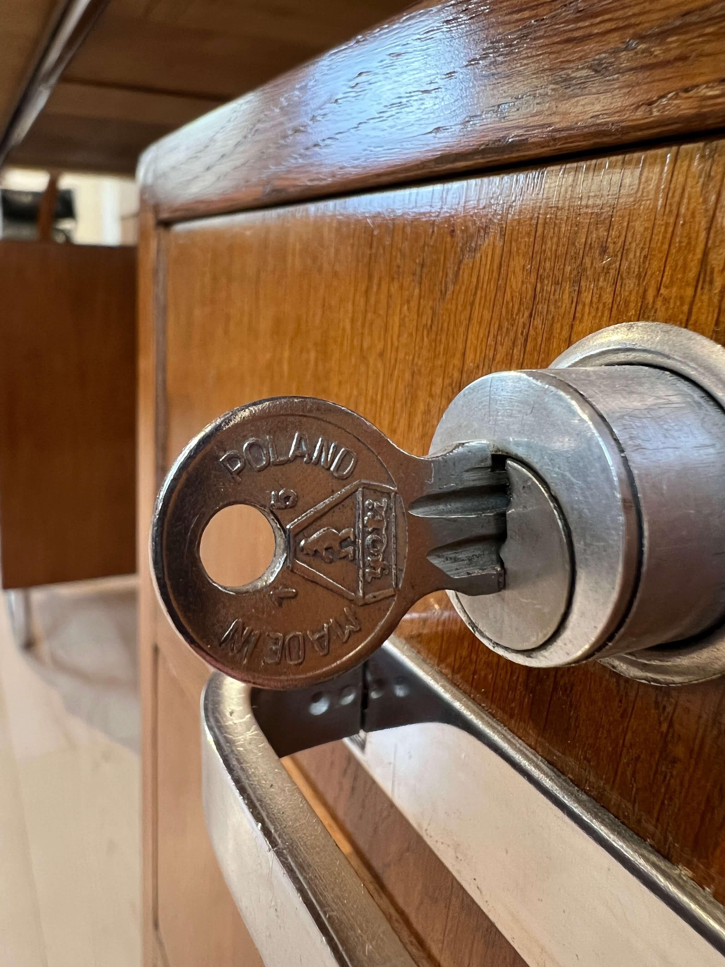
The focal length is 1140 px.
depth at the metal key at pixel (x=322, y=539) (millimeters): 88
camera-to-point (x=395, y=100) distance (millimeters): 118
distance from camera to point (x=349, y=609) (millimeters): 90
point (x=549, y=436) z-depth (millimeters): 86
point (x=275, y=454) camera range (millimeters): 87
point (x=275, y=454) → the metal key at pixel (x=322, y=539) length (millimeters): 7
